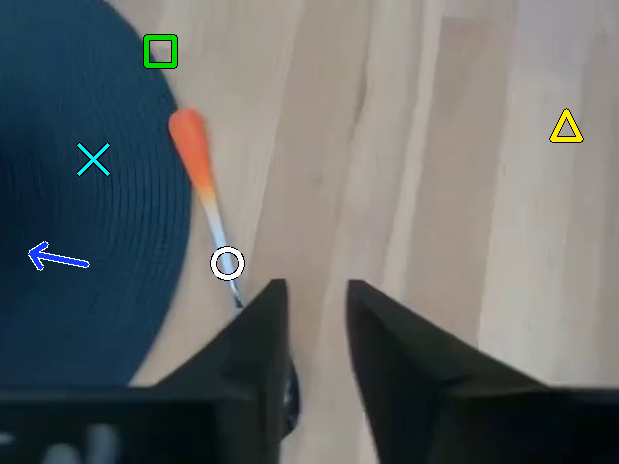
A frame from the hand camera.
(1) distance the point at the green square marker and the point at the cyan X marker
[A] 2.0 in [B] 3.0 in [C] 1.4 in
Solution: [B] 3.0 in
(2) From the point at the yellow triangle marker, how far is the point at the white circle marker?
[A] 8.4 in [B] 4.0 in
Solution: [A] 8.4 in
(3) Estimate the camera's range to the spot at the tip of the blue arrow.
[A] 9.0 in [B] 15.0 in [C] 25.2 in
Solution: [A] 9.0 in
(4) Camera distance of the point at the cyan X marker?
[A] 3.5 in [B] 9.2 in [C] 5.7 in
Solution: [B] 9.2 in
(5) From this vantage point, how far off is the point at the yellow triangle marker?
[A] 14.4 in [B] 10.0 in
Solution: [B] 10.0 in
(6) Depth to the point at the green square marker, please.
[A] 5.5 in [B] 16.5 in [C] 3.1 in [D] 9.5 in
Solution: [D] 9.5 in
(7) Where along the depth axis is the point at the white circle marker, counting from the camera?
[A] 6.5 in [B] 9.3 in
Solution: [B] 9.3 in
